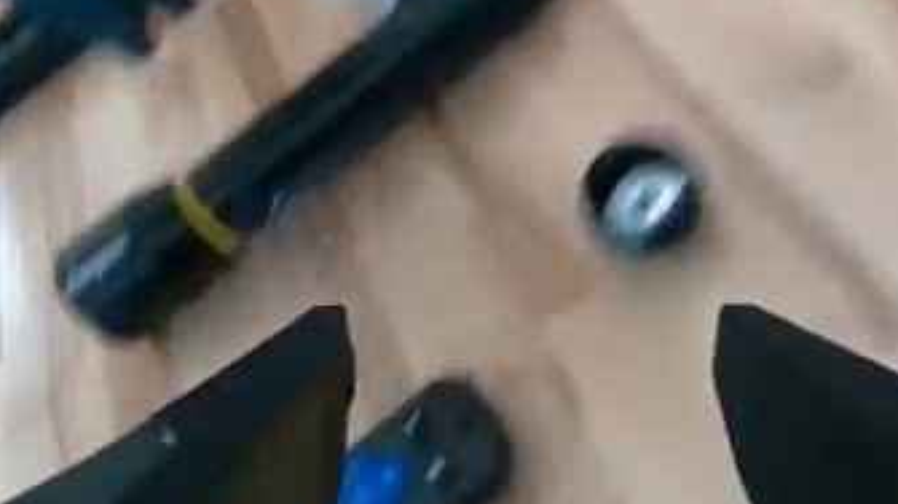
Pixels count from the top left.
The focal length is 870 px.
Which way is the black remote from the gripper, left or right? left
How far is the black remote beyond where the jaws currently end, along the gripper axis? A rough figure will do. ~105 millimeters
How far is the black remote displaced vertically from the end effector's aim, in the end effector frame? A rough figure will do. down 101 millimeters
